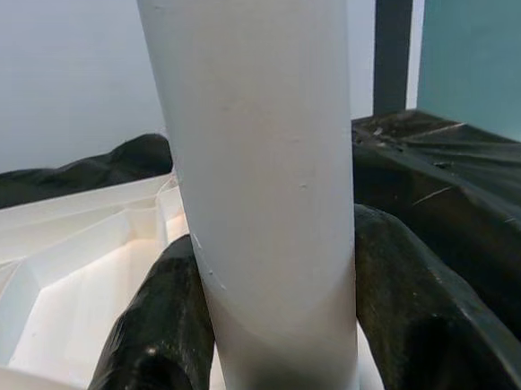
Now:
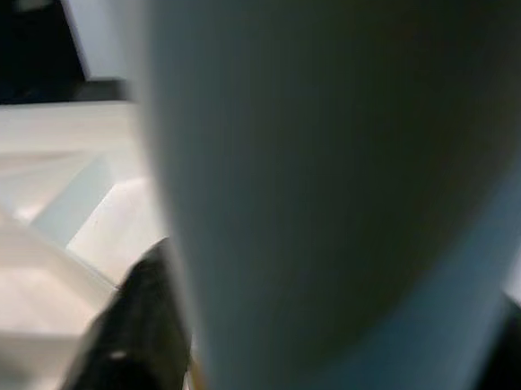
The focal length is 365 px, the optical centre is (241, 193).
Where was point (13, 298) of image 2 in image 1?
out of view
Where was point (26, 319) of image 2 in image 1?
out of view
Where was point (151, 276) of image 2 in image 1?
on the gripper
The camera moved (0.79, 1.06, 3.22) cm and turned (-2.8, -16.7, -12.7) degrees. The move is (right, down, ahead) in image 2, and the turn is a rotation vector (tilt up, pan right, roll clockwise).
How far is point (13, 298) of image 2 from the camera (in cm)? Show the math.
Match in image 1: out of view, so can't triangulate
Depth by eye ≈ 17.8 cm
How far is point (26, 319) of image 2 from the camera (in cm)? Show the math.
Match in image 1: out of view, so can't triangulate
Depth by eye ≈ 16.7 cm
